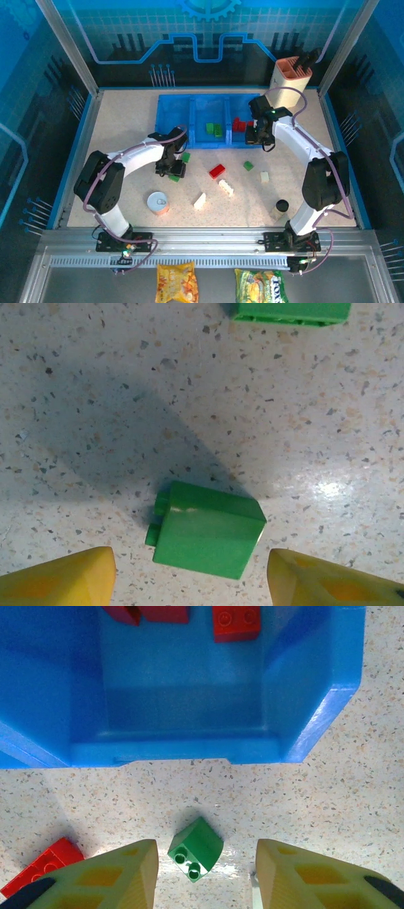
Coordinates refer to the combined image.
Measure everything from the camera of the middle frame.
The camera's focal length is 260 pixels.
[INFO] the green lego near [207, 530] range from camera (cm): 10.2
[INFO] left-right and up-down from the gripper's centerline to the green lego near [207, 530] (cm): right 0.6, then up 0.4
